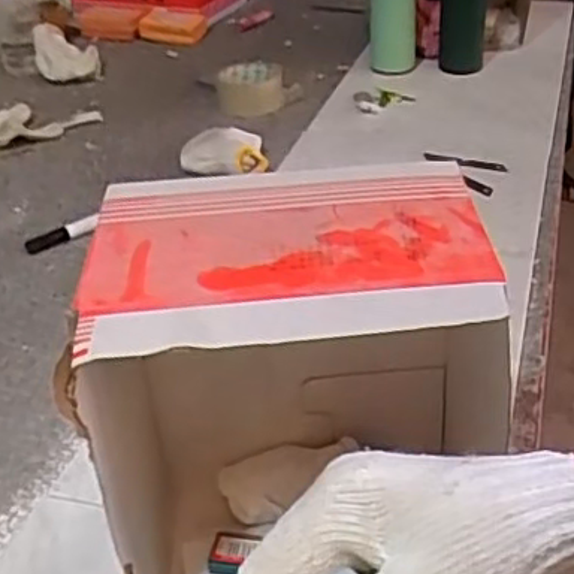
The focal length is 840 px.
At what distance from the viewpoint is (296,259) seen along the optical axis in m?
0.375

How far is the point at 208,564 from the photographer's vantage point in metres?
0.512

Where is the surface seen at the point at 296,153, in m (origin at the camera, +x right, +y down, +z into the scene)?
(0.013, -0.164, 1.033)

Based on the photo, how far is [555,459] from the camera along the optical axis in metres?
0.319

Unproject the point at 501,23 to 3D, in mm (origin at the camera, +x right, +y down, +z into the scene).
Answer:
(339, -417, 1297)

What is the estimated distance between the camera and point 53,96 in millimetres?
1274

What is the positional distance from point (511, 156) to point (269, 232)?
0.661 meters

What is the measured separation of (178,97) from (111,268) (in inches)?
33.63

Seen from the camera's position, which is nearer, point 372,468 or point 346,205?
point 372,468

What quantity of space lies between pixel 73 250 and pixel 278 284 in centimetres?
56.9

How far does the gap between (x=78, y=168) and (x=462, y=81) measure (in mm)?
545

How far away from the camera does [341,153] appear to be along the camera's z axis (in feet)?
3.363

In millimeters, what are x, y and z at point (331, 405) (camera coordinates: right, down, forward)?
(30, 77, 552)

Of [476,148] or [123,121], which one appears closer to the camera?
[476,148]

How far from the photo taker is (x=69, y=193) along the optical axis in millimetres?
999

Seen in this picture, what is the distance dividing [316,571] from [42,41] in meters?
1.140

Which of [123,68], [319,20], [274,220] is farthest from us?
[319,20]

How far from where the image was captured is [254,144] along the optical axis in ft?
3.325

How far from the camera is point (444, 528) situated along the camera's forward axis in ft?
0.940

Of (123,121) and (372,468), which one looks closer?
(372,468)

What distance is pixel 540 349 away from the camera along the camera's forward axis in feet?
2.378

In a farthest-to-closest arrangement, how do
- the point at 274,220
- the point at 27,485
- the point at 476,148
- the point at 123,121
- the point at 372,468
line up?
1. the point at 123,121
2. the point at 476,148
3. the point at 27,485
4. the point at 274,220
5. the point at 372,468

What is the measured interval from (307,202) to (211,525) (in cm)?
24.2
